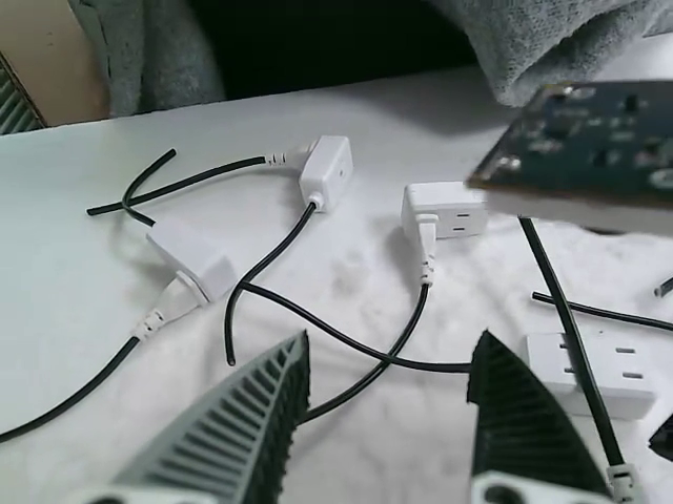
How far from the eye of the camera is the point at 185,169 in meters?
0.331

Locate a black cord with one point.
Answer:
(347, 341)

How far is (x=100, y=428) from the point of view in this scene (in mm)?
209

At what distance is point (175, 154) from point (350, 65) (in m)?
0.174

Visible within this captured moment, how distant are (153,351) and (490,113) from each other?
0.858ft

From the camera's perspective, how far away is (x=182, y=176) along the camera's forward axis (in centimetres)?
32.7

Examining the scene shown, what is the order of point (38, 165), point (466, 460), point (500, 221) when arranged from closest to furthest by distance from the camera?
point (466, 460) < point (500, 221) < point (38, 165)

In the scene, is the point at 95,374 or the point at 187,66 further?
the point at 187,66

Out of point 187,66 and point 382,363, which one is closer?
point 382,363

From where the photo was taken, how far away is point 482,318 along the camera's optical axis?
21.4 centimetres

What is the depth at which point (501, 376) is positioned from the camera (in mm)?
123

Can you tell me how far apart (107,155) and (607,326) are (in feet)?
1.087

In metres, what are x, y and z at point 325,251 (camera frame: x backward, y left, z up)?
(-0.259, 0.002, -0.002)

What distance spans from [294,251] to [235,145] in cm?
12.0

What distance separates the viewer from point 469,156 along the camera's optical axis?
297mm

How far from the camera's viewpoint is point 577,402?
185mm

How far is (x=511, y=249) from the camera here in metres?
0.237

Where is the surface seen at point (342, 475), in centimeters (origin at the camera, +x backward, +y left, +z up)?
(-17.8, -0.5, -8.5)
